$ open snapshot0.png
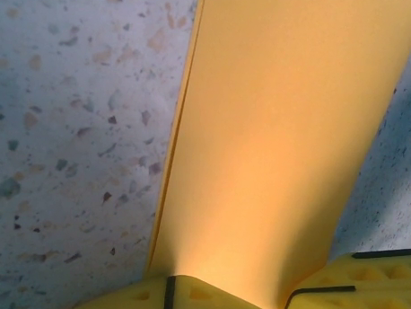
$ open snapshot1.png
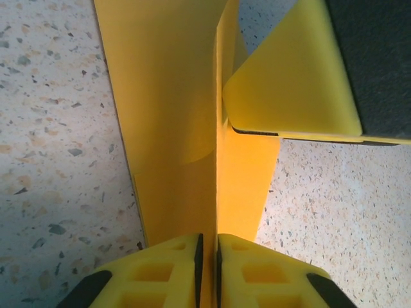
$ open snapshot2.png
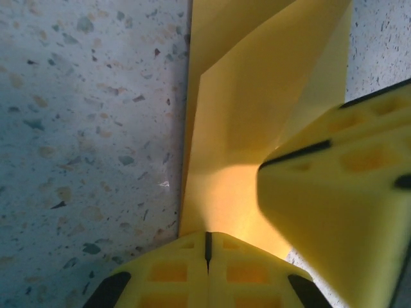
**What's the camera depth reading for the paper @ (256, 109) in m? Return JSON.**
{"value_m": 0.095}

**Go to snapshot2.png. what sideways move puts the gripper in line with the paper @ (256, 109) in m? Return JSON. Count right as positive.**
{"right_m": 0.018}

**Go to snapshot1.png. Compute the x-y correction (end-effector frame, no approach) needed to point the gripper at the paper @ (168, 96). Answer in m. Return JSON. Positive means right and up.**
{"right_m": -0.019, "up_m": 0.044}

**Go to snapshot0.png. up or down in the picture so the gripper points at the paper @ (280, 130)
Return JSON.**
{"value": "up"}

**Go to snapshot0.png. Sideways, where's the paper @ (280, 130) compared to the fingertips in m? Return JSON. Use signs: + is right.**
{"right_m": 0.031}

